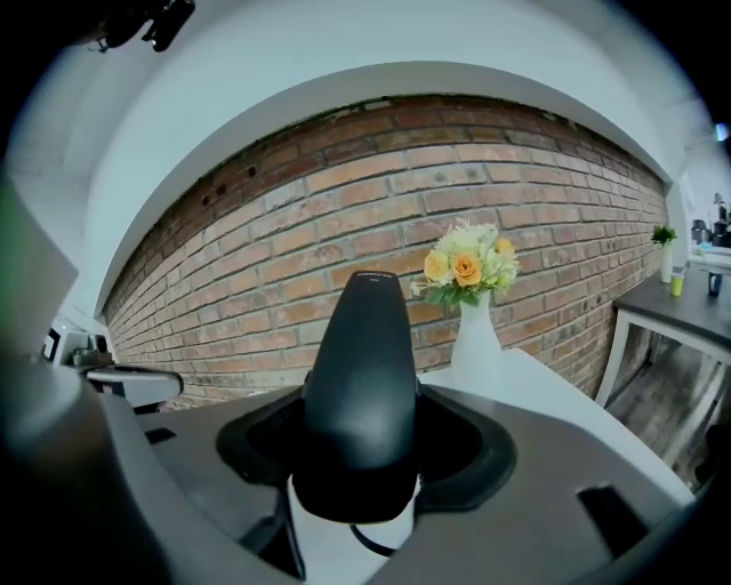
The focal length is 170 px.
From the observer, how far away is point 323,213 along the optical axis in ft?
1.180

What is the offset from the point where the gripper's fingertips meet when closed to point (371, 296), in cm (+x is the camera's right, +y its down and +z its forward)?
(1.1, -5.3, 2.7)

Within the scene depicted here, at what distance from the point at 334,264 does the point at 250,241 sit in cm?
23.6

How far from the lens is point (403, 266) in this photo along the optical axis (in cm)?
36.4

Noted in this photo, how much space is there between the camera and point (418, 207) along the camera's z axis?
341mm

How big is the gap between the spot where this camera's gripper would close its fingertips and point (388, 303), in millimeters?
57

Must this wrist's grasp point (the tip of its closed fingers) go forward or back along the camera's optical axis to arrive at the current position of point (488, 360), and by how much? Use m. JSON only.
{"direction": "forward", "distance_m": 0.147}

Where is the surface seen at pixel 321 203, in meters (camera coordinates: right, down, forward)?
(-0.101, -0.208, 0.357)

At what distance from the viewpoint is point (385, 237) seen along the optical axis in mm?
357

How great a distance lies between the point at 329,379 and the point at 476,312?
262mm

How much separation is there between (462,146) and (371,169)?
0.230m

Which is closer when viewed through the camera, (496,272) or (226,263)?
(496,272)

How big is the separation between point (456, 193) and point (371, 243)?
225 mm

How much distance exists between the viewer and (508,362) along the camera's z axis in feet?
1.060

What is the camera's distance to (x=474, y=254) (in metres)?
0.197

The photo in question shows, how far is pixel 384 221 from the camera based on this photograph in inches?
13.86

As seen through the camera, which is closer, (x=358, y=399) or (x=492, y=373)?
(x=358, y=399)

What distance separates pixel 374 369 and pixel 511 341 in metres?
0.473

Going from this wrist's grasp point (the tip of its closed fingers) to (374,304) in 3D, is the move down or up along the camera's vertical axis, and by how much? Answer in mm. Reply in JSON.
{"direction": "up", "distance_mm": 47}

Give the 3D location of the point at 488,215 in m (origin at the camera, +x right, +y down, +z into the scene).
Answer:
(0.280, -0.185, 0.328)

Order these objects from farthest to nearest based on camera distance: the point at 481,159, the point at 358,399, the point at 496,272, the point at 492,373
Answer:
the point at 481,159 → the point at 492,373 → the point at 496,272 → the point at 358,399

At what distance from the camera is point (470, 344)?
271 millimetres

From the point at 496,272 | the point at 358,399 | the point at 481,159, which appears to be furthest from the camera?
the point at 481,159

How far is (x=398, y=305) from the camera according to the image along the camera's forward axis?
125 mm

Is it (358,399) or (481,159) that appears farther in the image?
(481,159)

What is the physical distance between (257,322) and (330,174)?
41.5cm

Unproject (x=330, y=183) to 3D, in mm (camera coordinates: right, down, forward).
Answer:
(-81, -255, 347)
